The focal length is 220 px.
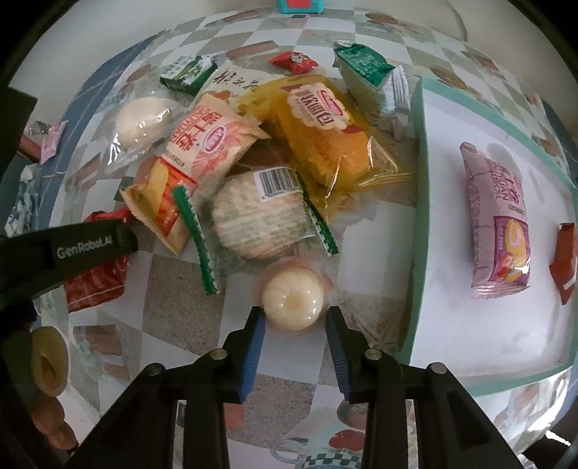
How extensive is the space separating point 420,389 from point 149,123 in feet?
0.881

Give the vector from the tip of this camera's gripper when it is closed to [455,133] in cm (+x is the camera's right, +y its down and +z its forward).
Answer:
(13.8, -13.9, 0.1)

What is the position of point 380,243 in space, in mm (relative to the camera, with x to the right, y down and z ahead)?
(53, -6, 125)

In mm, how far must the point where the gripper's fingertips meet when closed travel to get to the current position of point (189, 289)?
69

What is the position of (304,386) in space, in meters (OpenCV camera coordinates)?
(0.007, 0.078, 0.115)

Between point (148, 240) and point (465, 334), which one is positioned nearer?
point (465, 334)

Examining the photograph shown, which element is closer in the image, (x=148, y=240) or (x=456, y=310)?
(x=456, y=310)

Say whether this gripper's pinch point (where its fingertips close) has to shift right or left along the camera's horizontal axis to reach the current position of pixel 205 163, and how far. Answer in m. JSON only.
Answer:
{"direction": "left", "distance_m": 0.058}

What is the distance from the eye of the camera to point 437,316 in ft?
0.370

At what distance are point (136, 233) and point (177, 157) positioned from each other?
0.214 feet

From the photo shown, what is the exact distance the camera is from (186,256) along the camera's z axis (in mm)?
134

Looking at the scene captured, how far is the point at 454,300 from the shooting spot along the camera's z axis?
0.113 m

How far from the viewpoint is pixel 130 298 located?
132 millimetres

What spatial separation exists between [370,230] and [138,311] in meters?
0.168

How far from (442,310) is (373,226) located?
0.070 m

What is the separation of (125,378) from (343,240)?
199 mm

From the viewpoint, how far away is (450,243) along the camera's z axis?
11.9cm

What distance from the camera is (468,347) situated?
107mm

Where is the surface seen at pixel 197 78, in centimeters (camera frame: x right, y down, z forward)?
(-10.1, -18.6, 16.4)

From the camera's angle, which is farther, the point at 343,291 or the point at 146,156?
the point at 146,156

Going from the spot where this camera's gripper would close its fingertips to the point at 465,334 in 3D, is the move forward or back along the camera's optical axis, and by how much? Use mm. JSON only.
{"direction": "back", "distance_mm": 21}

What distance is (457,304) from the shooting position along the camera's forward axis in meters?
0.112

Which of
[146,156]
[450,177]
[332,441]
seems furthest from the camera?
[146,156]

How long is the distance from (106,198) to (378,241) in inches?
9.17

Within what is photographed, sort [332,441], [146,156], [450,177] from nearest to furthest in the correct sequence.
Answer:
[332,441], [450,177], [146,156]

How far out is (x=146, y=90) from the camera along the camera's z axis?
17.8 cm

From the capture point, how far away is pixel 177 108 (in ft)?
0.519
